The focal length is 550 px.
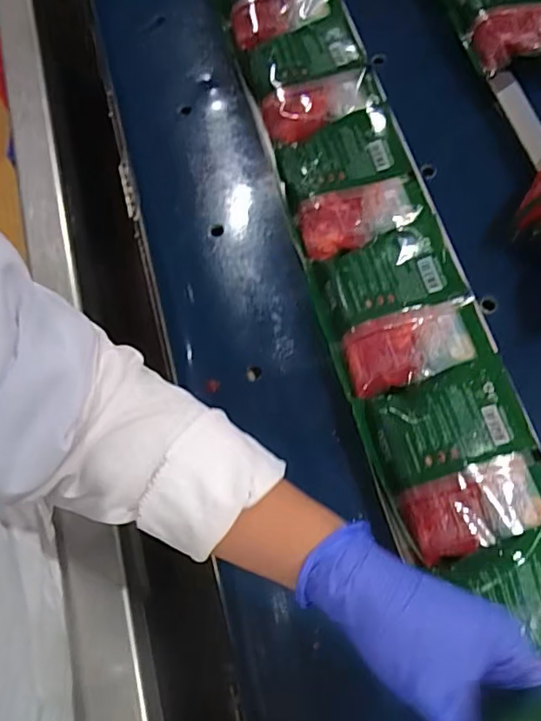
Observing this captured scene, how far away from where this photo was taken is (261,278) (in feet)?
1.763

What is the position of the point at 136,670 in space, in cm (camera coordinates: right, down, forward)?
(-9.6, 22.6, 38.9)

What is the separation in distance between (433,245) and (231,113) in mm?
279

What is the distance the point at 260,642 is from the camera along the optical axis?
41.3 centimetres

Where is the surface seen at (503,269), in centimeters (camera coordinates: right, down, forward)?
(21.7, -8.2, 50.9)

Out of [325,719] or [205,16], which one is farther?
[205,16]

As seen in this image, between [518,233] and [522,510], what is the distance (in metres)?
0.254

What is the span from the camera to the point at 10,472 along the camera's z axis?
278mm

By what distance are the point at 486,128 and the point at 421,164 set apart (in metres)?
0.085

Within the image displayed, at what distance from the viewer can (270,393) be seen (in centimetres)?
49.7

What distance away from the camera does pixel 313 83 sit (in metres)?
0.591

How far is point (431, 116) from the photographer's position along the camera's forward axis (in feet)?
1.960

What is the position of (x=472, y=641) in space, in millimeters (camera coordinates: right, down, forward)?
(98, 136, 249)

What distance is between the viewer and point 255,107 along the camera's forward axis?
0.605 metres

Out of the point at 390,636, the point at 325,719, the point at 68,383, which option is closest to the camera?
the point at 390,636

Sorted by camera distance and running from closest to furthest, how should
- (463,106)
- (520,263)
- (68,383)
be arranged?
(68,383) < (520,263) < (463,106)

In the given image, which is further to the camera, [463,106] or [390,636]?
[463,106]

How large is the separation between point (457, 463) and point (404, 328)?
0.123 metres

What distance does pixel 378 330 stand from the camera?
46.2 cm

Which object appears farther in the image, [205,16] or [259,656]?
[205,16]

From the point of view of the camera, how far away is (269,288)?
53.2cm

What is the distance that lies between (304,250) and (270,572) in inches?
12.72

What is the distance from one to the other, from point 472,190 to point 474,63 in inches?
5.81
